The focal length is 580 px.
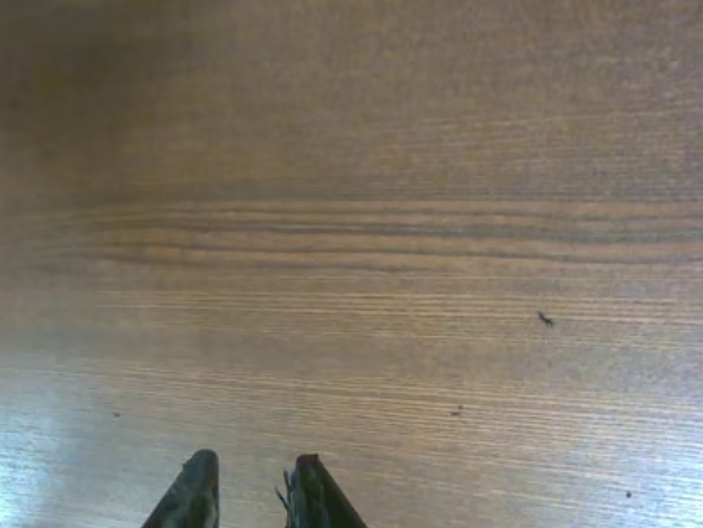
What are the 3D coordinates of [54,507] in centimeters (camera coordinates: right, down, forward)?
(-19.8, 16.3, 36.2)

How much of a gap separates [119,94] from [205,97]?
0.058 meters

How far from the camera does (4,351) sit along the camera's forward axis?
36.4 cm

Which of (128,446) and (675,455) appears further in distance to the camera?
(128,446)

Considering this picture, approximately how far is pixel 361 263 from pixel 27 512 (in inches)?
11.28

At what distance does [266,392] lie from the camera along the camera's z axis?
1.082 ft

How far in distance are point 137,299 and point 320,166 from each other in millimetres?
138

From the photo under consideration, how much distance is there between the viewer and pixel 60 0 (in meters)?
0.344

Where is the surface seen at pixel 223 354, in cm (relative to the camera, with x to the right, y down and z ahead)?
(-7.5, 5.3, 33.3)

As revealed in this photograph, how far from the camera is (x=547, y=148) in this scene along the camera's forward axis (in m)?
0.297

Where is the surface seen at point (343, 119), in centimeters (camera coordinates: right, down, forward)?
(-0.5, -7.7, 31.5)

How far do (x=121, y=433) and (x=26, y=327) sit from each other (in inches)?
3.81

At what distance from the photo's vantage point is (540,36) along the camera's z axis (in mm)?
296

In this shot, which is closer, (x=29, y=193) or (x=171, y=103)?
(x=171, y=103)

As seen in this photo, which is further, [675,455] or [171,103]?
[171,103]

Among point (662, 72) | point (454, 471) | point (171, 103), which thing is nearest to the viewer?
point (662, 72)

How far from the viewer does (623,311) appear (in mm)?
294

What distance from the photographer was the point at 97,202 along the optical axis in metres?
0.345

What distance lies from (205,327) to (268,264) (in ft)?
0.178

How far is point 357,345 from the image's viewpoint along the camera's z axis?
0.319m

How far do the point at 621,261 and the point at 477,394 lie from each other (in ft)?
0.303

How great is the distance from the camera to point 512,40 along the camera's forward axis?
298 mm

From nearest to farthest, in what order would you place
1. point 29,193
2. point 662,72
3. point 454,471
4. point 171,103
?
point 662,72 → point 454,471 → point 171,103 → point 29,193
